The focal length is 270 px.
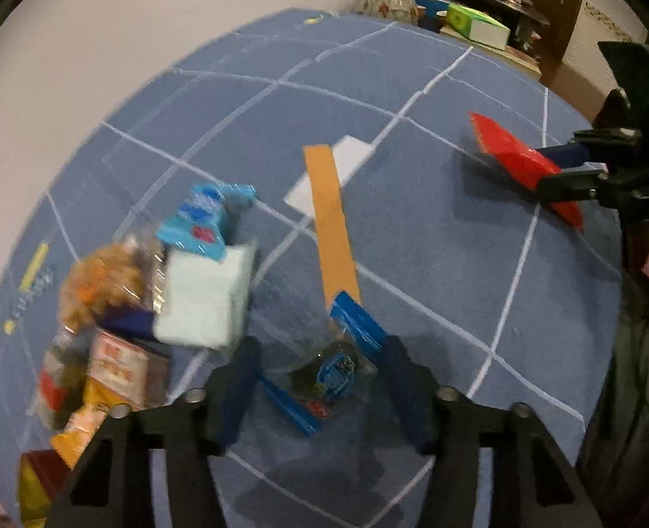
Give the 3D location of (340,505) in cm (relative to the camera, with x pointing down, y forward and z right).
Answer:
(11.8, 9.3, 0.9)

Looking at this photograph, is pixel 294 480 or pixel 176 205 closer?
pixel 294 480

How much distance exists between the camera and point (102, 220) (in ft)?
0.570

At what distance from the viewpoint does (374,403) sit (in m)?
0.114

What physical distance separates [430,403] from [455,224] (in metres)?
0.112

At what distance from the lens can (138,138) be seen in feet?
0.701

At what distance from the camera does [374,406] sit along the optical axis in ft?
0.372

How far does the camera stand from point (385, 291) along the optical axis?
0.135m

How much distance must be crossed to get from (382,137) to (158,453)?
0.254 metres

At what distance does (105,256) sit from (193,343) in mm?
75

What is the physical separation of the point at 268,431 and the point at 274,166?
16.0 cm

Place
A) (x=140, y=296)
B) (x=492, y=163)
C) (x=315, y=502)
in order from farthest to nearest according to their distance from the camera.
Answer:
(x=492, y=163) > (x=140, y=296) > (x=315, y=502)

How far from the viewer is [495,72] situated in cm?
23.4

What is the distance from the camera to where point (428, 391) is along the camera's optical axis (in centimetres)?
7.4

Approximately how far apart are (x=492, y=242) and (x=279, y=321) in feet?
0.434

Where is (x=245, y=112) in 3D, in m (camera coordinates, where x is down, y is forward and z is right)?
(-0.133, 0.204, -0.069)

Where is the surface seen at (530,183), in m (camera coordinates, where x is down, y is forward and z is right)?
(-0.052, 0.128, 0.129)

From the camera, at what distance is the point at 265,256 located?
147 mm

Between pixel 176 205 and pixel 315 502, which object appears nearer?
pixel 315 502

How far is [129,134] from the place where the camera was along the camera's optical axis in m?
0.220

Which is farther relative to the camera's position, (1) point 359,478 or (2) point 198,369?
(2) point 198,369

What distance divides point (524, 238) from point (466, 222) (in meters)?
0.045

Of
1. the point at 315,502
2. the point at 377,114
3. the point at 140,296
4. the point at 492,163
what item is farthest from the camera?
the point at 377,114
